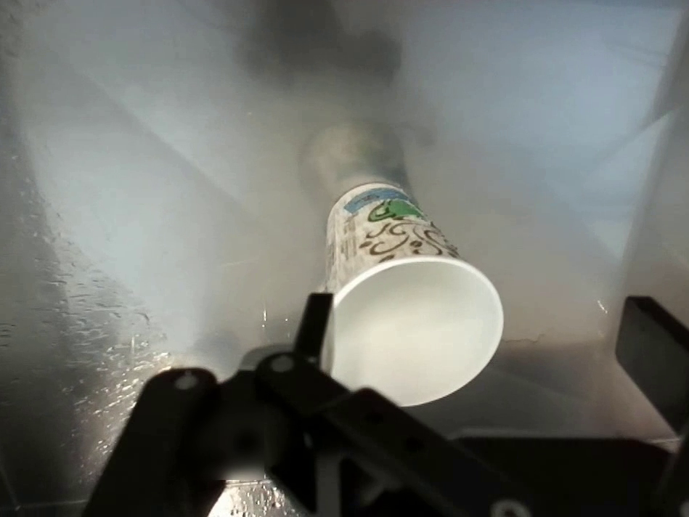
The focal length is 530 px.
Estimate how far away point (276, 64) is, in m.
0.286
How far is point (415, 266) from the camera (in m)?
0.238
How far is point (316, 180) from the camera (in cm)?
32.2
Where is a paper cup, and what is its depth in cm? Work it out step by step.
Pixel: (418, 314)
Edges: (332, 292), (498, 298)
Span in the image = √((498 - 332)² + (298 - 292)²) = 166 px
Real span ≈ 7.7 cm
Distance from the camera = focal length · real span / span in the image = 530 · 7.7 / 166 = 24.6 cm
